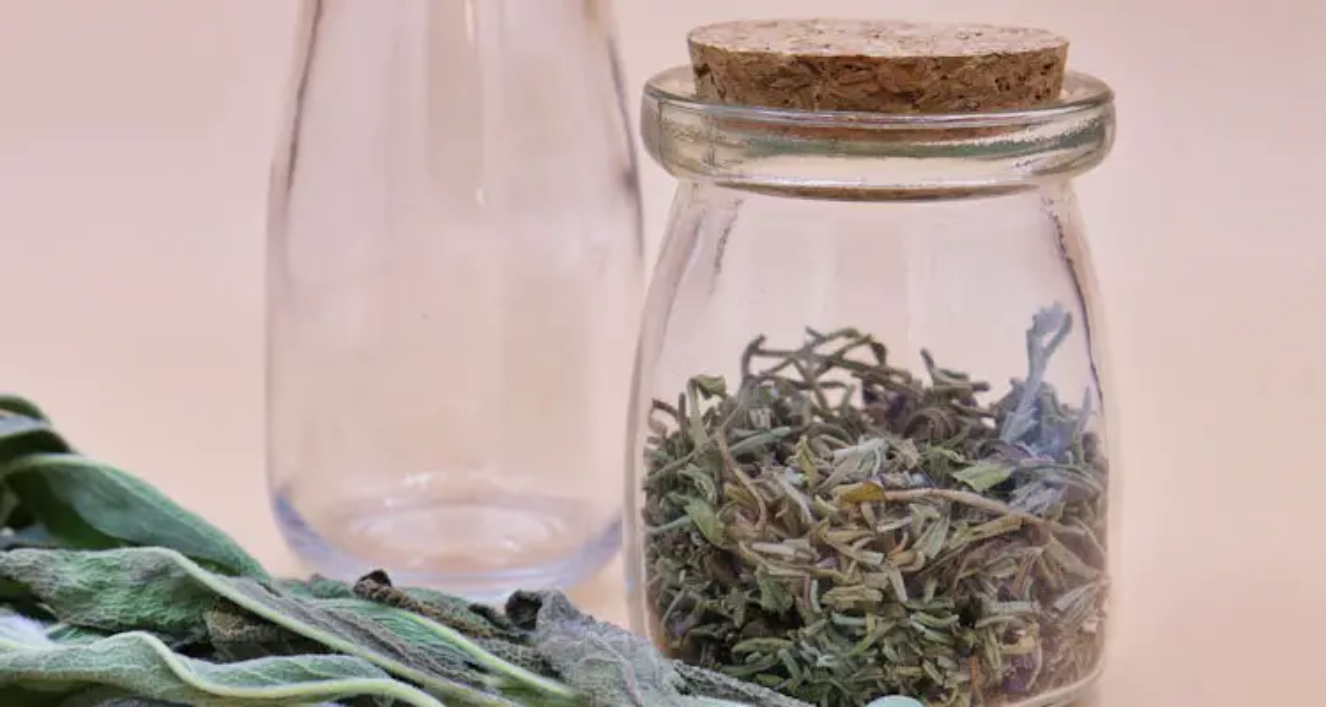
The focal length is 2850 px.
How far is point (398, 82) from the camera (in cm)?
43.2
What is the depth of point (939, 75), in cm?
34.8
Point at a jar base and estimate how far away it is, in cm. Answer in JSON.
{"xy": [453, 543], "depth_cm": 44.6}
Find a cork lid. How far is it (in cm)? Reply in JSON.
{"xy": [876, 66], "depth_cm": 34.8}
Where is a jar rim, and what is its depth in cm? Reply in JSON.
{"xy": [874, 144], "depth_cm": 35.0}
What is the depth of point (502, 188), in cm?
43.4
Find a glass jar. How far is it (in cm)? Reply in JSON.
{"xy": [872, 402], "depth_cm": 36.5}
